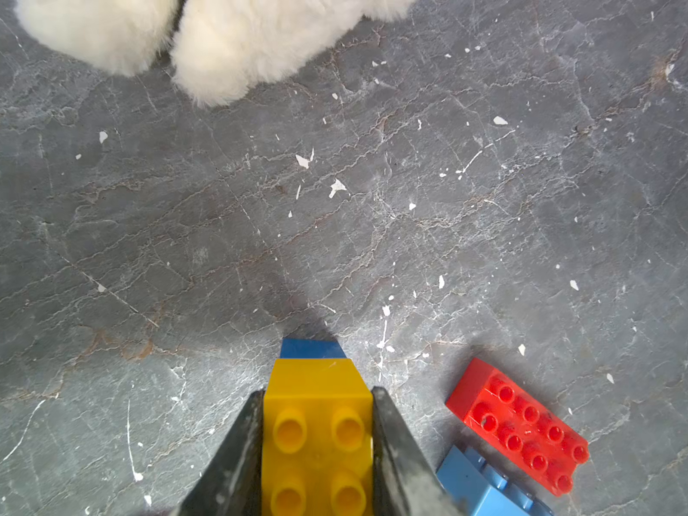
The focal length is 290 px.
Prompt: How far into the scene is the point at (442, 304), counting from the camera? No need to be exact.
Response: Looks like 0.18 m.

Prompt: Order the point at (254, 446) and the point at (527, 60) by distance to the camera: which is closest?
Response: The point at (254, 446) is in front.

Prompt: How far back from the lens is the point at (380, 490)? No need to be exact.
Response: About 0.08 m from the camera.

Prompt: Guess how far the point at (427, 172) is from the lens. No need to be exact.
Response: The depth is 0.18 m.

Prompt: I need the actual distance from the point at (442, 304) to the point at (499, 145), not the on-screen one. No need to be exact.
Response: The distance is about 0.10 m.

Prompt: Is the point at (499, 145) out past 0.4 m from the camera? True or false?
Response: False

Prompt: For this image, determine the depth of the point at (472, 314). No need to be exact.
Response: Around 0.18 m.

